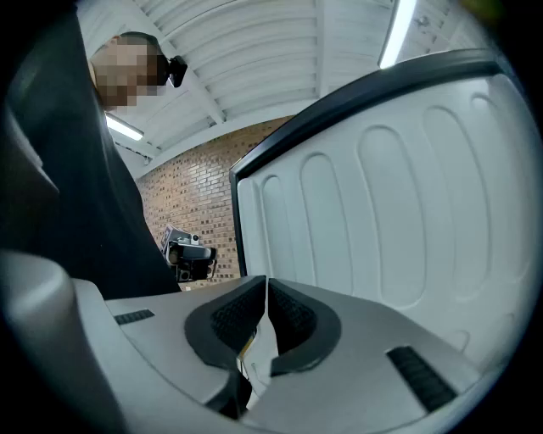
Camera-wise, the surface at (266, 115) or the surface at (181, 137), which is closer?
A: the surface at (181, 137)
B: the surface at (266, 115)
B
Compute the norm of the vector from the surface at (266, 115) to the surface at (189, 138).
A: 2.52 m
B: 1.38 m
B
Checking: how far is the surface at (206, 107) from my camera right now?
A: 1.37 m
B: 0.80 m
A
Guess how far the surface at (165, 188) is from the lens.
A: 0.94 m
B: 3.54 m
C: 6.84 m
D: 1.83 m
D
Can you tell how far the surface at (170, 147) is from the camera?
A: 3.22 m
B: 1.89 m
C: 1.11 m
B
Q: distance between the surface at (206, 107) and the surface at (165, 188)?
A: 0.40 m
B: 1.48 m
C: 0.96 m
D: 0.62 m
B
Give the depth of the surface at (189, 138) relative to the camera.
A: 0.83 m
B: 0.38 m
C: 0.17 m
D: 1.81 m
D
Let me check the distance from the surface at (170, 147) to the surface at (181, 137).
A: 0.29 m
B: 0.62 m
A
